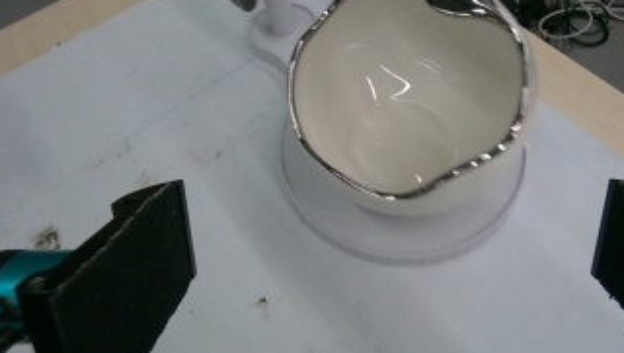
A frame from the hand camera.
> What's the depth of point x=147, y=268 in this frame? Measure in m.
Approximately 0.08 m
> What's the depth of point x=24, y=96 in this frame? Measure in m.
Approximately 0.37 m
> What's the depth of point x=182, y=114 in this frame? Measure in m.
Approximately 0.34 m
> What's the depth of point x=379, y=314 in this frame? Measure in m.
Approximately 0.25 m
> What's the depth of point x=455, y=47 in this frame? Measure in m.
Approximately 0.23 m
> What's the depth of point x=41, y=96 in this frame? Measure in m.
Approximately 0.37 m
